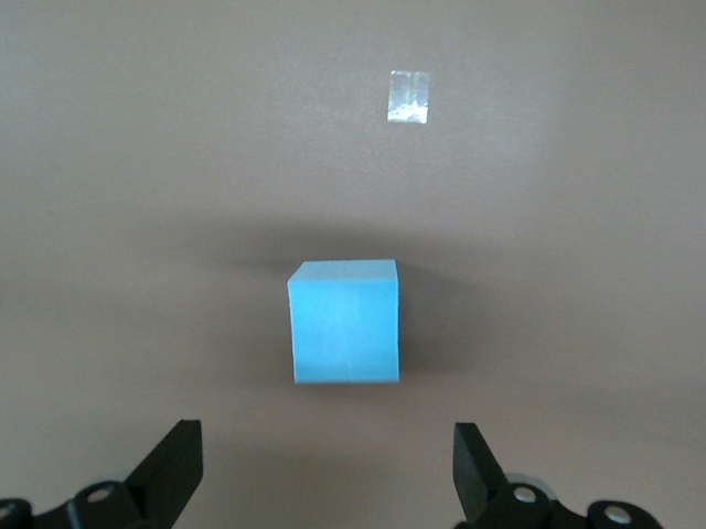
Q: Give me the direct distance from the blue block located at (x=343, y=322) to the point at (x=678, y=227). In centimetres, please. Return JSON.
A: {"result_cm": 21.7}
